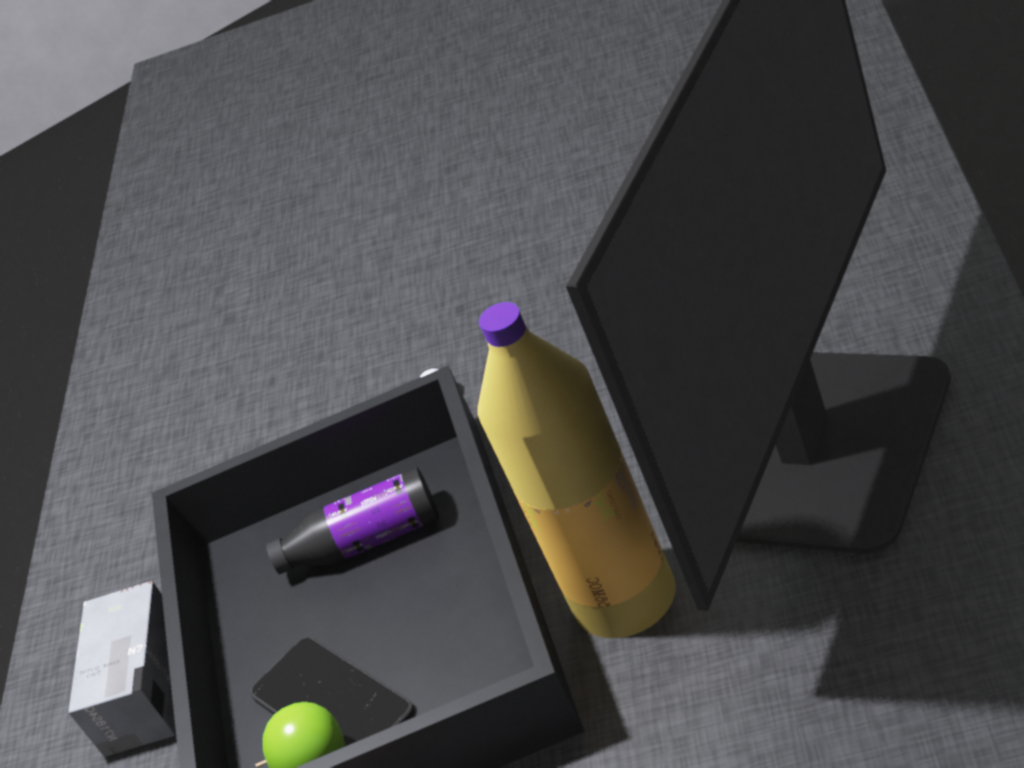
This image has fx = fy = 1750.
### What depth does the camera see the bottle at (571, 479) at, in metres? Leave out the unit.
1.29

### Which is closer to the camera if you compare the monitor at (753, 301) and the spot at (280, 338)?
monitor at (753, 301)

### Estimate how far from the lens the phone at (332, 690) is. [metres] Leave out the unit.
1.45

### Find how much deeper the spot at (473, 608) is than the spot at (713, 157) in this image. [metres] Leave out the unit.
0.24

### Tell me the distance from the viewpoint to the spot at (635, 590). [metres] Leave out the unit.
1.37

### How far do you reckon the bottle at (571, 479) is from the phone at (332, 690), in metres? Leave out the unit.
0.31

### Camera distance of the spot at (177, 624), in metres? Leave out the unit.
1.48

